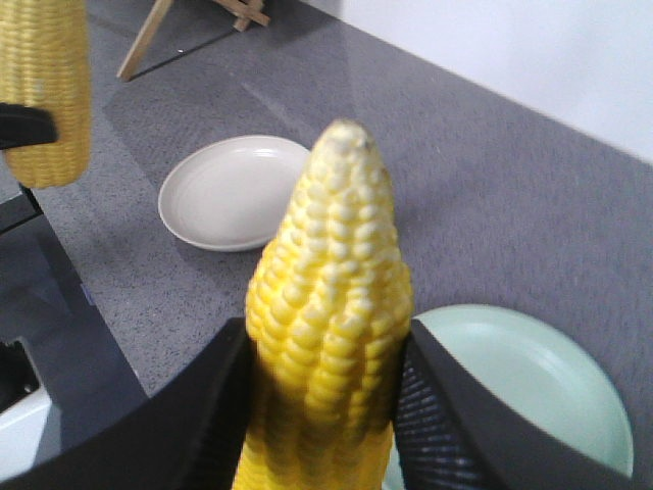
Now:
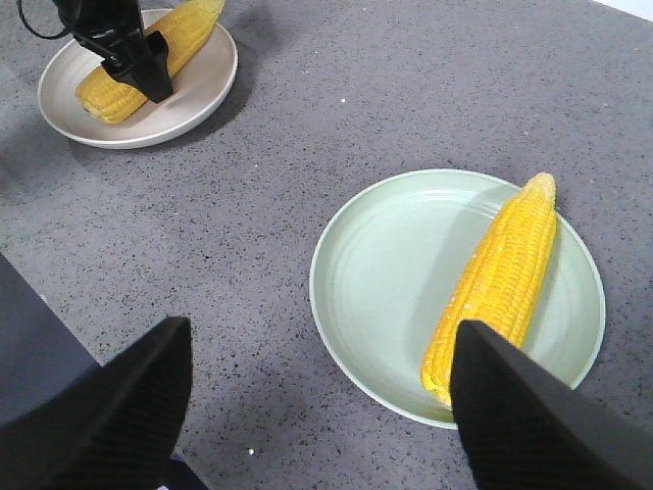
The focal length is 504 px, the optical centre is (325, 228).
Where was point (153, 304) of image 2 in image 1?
hidden
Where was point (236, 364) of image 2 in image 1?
hidden
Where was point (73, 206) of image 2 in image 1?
[171, 295]
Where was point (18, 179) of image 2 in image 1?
[131, 265]
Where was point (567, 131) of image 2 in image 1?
[612, 285]
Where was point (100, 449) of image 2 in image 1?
on the gripper
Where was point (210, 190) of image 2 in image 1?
hidden
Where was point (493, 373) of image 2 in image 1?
on the gripper
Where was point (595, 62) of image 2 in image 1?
[645, 222]
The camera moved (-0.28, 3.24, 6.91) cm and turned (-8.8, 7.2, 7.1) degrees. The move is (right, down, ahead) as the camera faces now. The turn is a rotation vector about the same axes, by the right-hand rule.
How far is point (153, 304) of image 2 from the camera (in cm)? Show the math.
Same point in image 1: hidden, so can't triangulate
Depth ≈ 38.0 cm
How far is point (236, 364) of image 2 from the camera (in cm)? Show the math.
Same point in image 1: hidden, so can't triangulate
Depth ≈ 34.9 cm
